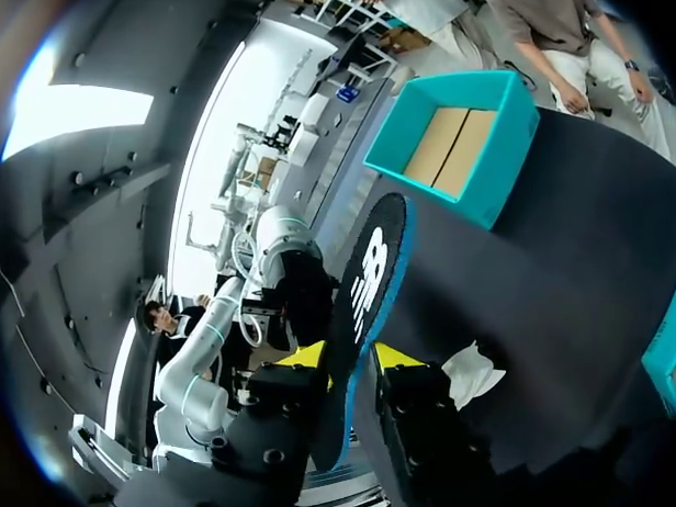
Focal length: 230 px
Seen from the camera, the spot at pixel (503,416) lies at a depth of twenty-five centimetres.
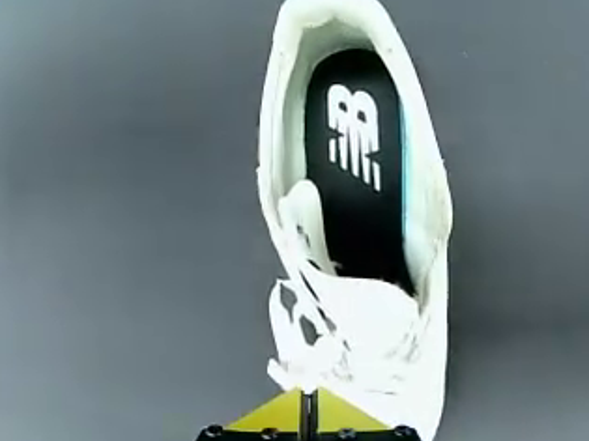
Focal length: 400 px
Seen from the camera, the black insole at (356,159) lies at a depth of twenty-one centimetres.
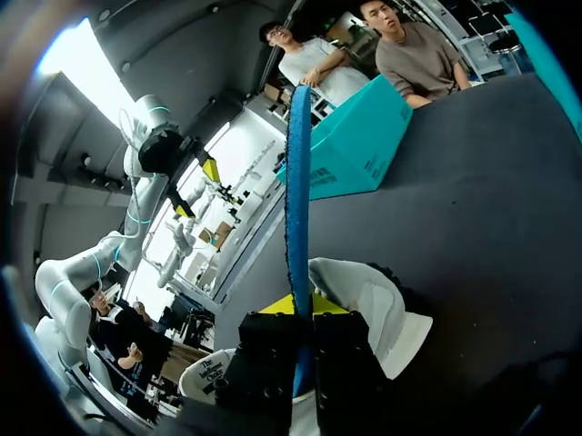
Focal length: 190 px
Seen from the camera, the spot at pixel (219,113) lies at a depth of four hundred eight centimetres.
